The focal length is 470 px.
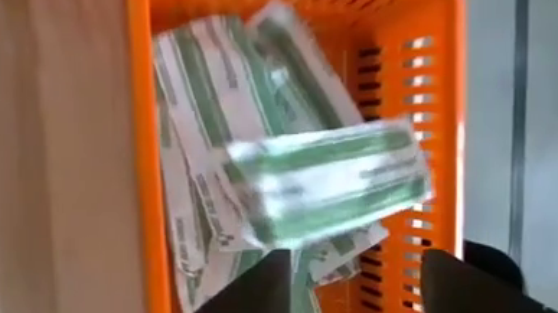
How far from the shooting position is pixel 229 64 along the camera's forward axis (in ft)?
0.514

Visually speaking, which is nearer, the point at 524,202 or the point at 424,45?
the point at 424,45

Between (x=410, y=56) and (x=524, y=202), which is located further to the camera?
(x=524, y=202)

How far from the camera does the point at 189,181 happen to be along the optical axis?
146mm

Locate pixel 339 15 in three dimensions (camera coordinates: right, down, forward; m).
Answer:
(0.023, -0.052, 0.176)

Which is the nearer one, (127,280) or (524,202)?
(127,280)

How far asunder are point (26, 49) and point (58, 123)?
24mm

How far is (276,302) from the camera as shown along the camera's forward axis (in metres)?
0.080

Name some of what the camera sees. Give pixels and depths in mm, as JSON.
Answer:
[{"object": "blurred white-and-green strip packet", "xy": [326, 179], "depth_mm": 152}]

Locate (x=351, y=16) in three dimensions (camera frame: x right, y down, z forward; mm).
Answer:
(28, -53, 179)

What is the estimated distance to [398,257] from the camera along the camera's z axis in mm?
190

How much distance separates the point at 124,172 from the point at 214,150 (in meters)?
0.043

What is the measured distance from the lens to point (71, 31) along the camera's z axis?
0.161 m

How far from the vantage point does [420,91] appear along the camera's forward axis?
0.582 ft

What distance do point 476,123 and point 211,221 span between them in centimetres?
148.8

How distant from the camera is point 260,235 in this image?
138 mm

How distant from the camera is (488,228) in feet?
4.992
